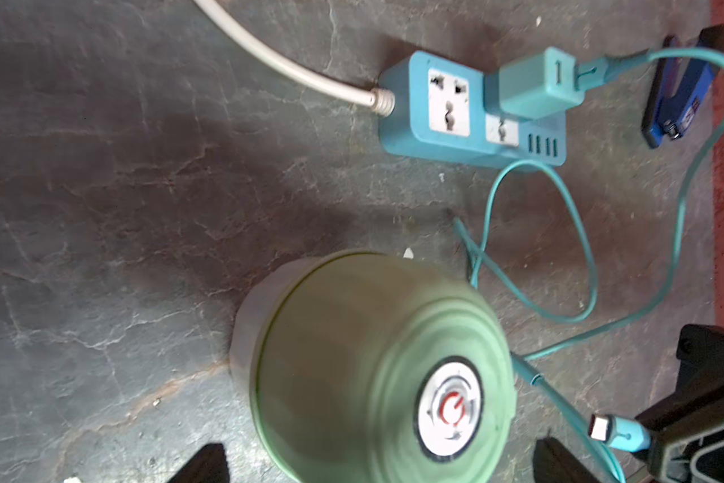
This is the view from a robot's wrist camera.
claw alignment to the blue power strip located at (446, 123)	right by 40 mm; up by 45 mm
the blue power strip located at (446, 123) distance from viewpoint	229 mm
